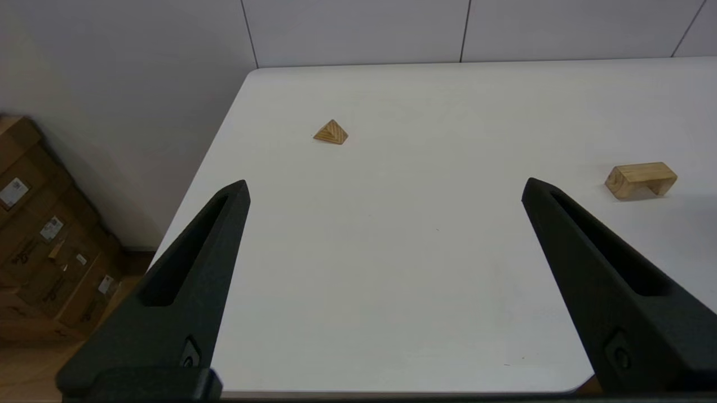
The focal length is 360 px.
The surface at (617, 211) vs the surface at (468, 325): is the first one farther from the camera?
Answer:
yep
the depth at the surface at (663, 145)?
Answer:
50.8cm
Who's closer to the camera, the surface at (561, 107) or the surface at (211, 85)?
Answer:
the surface at (561, 107)
